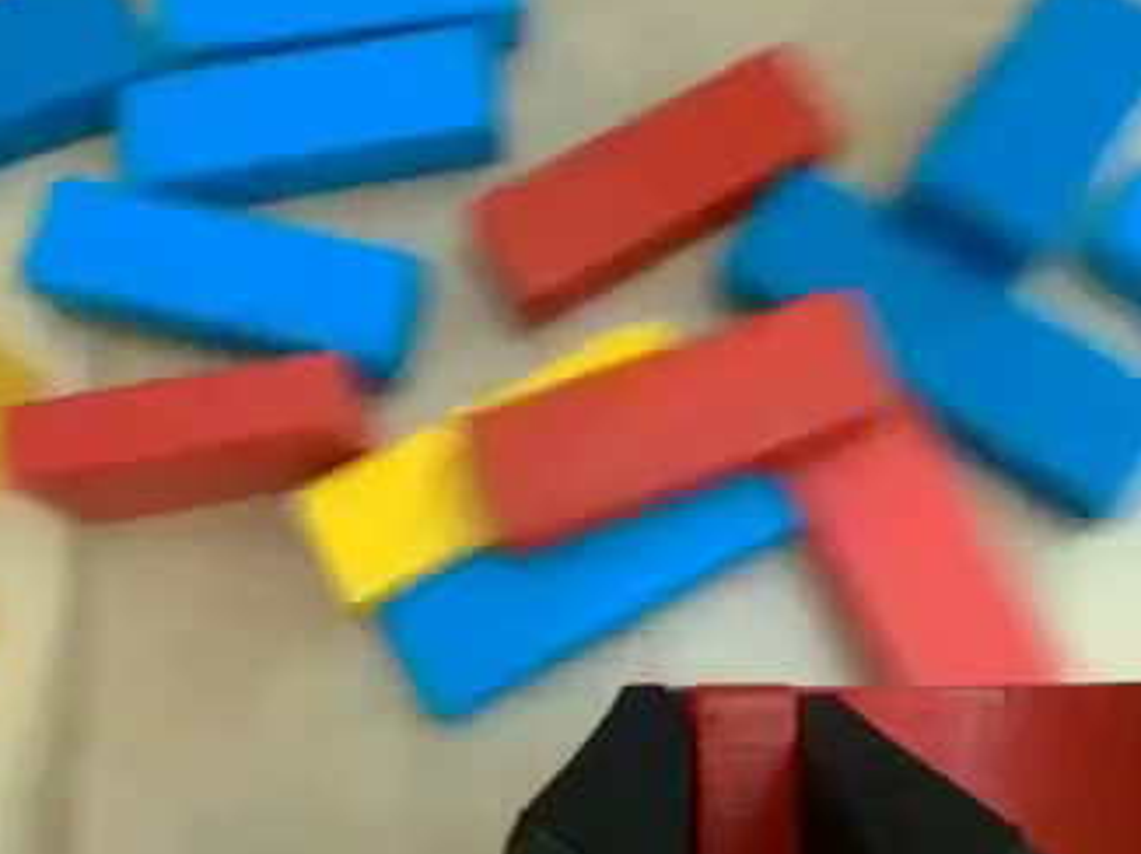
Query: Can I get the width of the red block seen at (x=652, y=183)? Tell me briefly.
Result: It's about 0.03 m across.
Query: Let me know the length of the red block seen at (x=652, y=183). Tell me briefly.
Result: Approximately 0.08 m.
